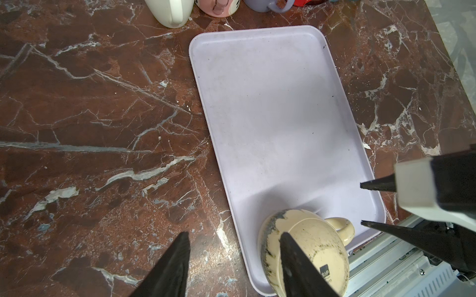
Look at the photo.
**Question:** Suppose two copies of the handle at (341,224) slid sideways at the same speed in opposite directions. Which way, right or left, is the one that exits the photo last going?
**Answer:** left

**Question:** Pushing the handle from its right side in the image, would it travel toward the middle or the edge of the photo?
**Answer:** the middle

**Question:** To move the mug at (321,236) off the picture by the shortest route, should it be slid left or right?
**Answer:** right

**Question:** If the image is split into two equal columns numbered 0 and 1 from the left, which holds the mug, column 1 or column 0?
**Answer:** column 1

